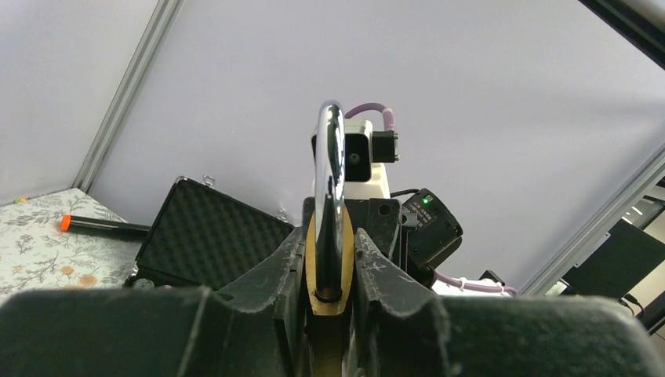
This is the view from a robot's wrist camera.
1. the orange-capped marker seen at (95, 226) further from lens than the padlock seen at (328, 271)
Yes
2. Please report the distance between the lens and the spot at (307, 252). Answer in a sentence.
Its depth is about 4.2 inches.
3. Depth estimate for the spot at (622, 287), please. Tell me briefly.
Somewhere near 31.8 inches.
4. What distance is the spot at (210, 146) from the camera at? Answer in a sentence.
The spot at (210, 146) sits about 31.4 inches away.
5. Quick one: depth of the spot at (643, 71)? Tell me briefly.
Maybe 26.1 inches.
